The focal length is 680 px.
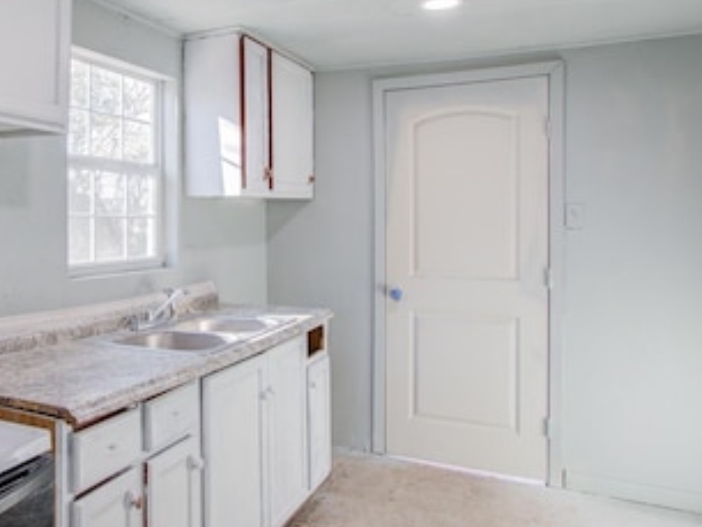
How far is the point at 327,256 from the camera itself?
3.93 meters

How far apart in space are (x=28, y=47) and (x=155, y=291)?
1411 millimetres

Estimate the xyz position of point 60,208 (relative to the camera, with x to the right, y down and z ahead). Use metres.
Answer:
(-1.03, -0.20, 2.25)

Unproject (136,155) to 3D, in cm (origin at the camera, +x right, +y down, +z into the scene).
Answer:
(-94, -47, 281)

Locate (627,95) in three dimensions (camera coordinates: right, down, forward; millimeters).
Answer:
(1265, -809, 3524)

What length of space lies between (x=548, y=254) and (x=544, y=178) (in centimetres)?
38

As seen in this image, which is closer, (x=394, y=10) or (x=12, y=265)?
(x=12, y=265)

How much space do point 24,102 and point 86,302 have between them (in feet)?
3.21

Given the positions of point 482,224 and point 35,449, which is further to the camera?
point 482,224

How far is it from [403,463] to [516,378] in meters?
0.75

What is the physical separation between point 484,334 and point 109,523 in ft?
8.18

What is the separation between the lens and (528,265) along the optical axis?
145 inches

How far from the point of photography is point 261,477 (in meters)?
2.56

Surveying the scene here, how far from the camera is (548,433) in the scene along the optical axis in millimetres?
3706

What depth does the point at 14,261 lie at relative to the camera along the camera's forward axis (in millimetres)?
2051

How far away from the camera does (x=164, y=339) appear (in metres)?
2.62

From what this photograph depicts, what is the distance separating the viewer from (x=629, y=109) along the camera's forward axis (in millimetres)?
3524

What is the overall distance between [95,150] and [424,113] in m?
1.89

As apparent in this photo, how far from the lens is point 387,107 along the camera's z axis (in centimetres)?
381

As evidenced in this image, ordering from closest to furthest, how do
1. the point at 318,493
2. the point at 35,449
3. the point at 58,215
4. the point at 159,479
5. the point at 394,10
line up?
the point at 35,449
the point at 159,479
the point at 58,215
the point at 394,10
the point at 318,493

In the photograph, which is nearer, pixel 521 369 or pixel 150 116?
pixel 150 116

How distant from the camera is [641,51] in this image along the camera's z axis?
3492mm

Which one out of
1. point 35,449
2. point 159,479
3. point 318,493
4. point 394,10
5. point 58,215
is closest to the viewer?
point 35,449
